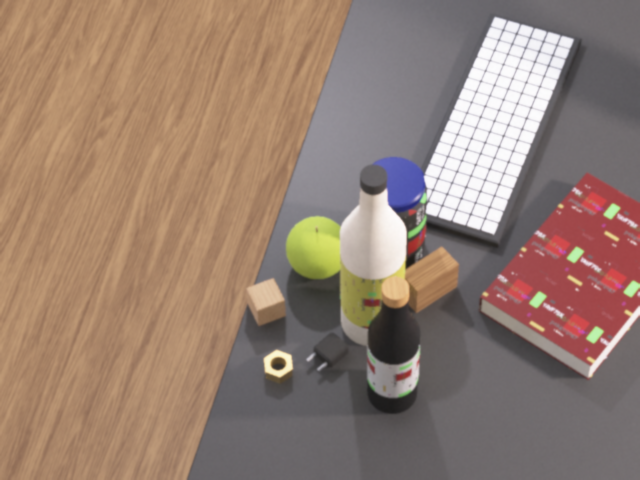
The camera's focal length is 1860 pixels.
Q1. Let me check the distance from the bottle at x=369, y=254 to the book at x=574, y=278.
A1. 0.31 m.

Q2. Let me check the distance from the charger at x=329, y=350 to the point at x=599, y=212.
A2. 0.39 m.

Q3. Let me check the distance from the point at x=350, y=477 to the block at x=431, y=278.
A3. 0.27 m.

